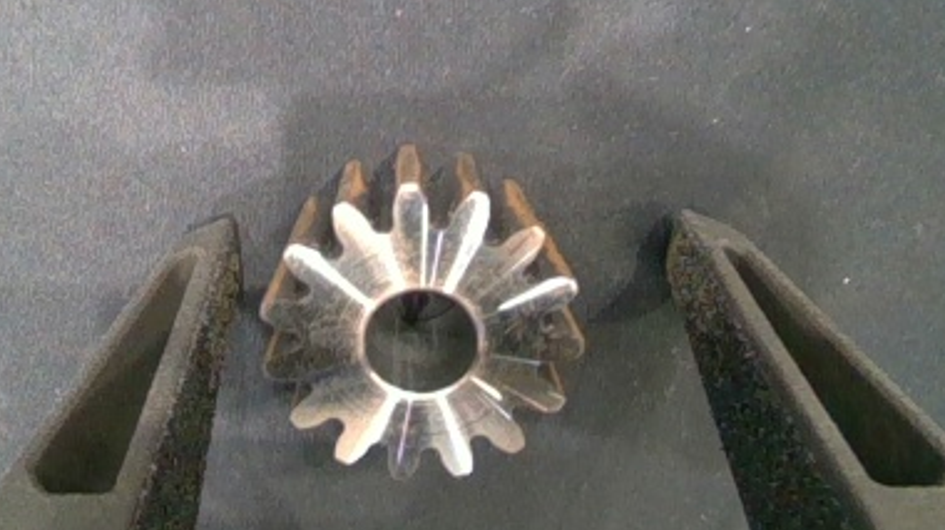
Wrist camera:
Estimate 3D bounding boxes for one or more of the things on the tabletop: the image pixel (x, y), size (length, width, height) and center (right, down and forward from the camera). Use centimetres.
- silver metal gear: [411, 334], [4.0, 3.9, 2.5], [-0.7, 0.5, 11.5] cm

